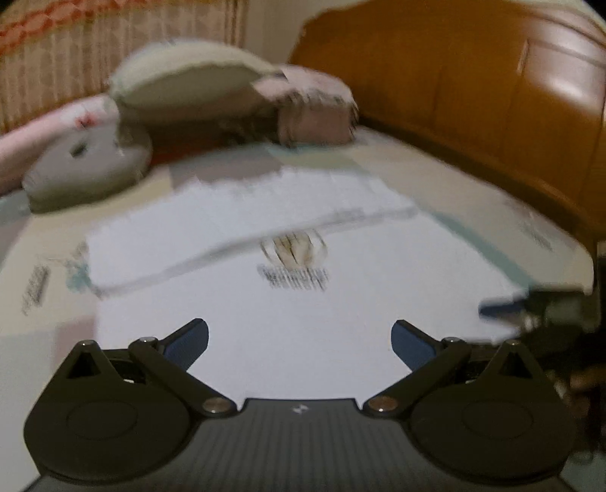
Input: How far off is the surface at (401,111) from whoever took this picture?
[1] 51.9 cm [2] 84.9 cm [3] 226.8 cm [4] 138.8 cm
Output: [2]
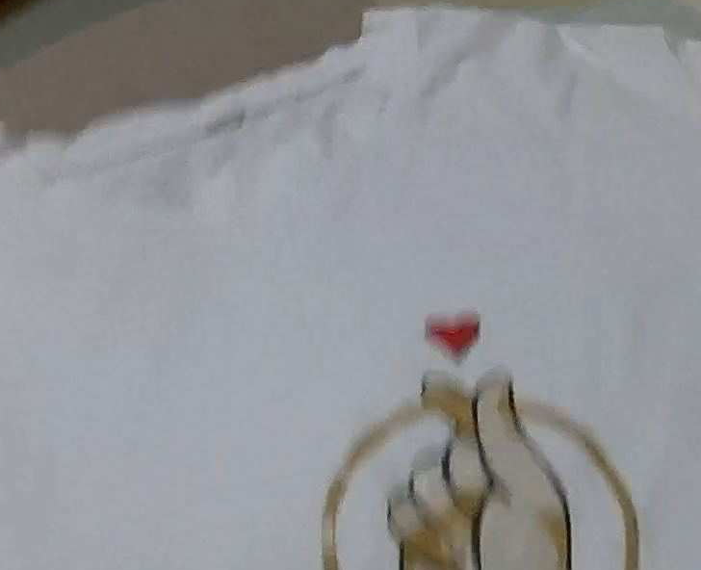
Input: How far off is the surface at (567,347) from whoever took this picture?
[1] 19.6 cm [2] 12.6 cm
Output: [1]
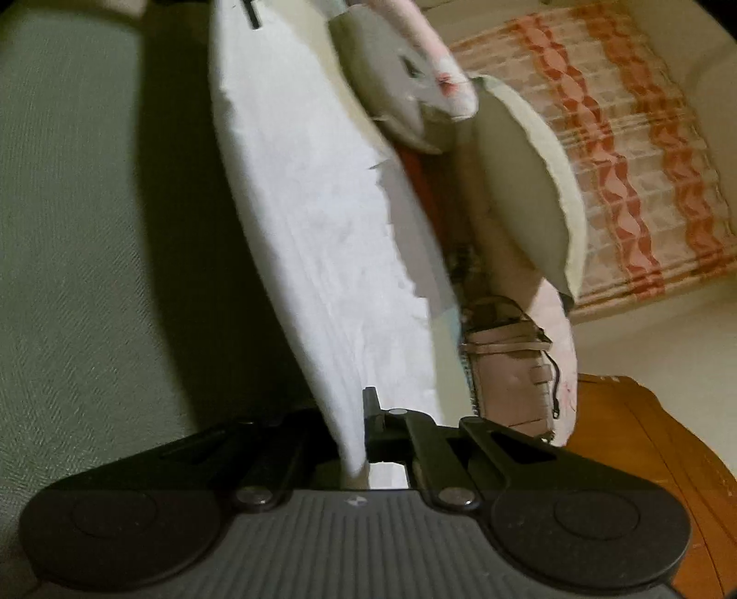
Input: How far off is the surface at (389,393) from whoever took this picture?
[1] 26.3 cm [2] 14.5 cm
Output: [1]
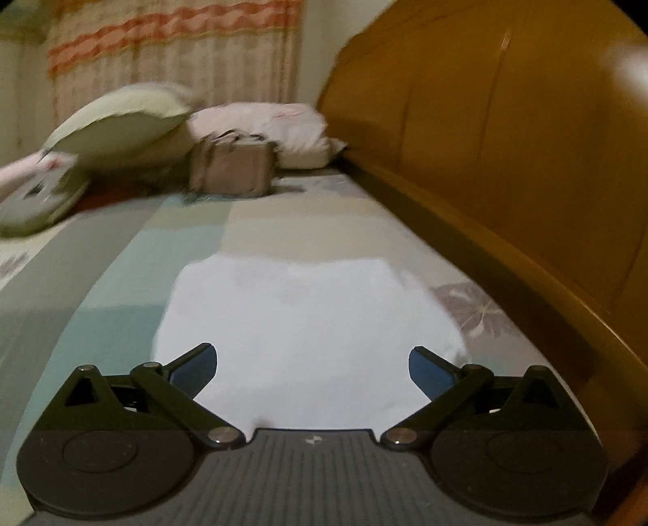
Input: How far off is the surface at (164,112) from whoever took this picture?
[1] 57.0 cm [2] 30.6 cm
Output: [1]
